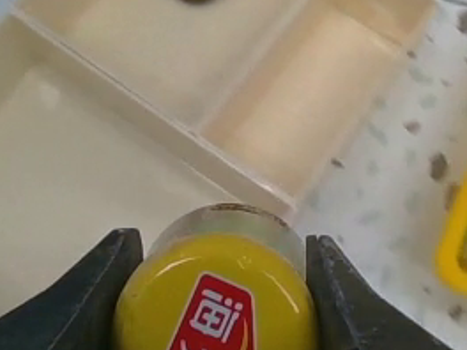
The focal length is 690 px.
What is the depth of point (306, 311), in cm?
10.5
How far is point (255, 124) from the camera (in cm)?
48.8
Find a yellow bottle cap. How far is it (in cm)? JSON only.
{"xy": [213, 319], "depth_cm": 10.2}
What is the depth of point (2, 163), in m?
0.48
